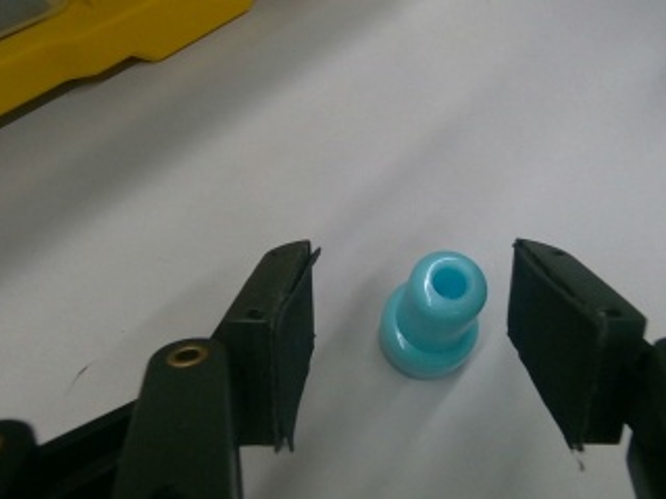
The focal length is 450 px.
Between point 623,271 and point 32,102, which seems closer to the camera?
point 623,271

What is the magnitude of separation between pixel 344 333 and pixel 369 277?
0.020m

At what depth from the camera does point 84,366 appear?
12.7 cm

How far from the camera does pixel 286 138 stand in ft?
0.546

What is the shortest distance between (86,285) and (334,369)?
7.7 cm

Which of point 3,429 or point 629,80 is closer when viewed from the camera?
point 3,429

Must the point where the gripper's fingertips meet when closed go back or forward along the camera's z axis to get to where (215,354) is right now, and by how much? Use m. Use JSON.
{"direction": "back", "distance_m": 0.045}

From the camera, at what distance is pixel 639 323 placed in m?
0.065

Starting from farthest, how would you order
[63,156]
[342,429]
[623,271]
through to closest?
[63,156], [623,271], [342,429]

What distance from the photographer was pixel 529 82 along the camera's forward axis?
7.16 inches

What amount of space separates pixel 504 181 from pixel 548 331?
0.088 meters

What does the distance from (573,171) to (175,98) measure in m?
0.151

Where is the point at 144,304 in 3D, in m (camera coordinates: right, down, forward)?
(-0.054, 0.016, 0.136)

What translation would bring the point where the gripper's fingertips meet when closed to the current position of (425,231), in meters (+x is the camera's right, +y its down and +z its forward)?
(0.013, -0.013, 0.035)

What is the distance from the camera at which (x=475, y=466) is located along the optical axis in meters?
0.114

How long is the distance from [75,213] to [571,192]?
16.7 cm

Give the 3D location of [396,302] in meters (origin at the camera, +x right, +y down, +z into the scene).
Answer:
(0.017, 0.014, 0.119)

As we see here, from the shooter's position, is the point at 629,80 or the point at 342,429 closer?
the point at 342,429

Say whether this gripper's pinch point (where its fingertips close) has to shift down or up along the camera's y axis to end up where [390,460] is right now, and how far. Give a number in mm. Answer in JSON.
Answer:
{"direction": "down", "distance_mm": 47}

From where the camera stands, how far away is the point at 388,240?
0.146 meters

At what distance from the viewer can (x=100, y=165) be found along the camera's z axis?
160 mm

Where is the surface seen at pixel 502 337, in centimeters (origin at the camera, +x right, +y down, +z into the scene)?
(5.0, 2.6, 13.0)

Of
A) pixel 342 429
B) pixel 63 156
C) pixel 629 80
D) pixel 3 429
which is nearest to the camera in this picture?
pixel 3 429

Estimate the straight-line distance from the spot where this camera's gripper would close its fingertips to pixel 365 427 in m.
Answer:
0.041

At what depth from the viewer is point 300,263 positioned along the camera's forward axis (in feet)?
0.297

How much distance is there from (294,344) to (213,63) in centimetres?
14.4

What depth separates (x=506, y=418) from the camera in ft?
0.390
